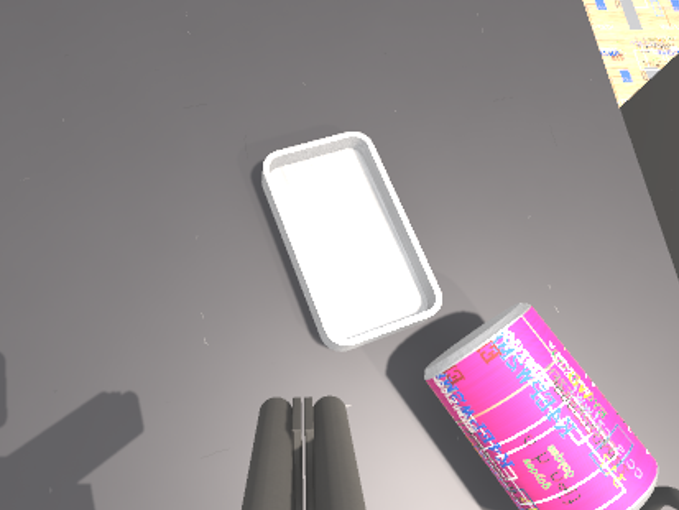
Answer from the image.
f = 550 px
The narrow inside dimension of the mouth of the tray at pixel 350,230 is 7.1 centimeters.
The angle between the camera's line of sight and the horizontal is 67 degrees.
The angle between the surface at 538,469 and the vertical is 42 degrees.
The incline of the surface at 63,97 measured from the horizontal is 0 degrees.
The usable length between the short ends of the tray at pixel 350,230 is 12.9 centimeters.
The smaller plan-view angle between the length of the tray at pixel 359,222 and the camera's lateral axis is 68 degrees.
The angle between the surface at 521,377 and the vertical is 76 degrees.
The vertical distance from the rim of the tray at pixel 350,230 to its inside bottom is 1.6 centimeters.
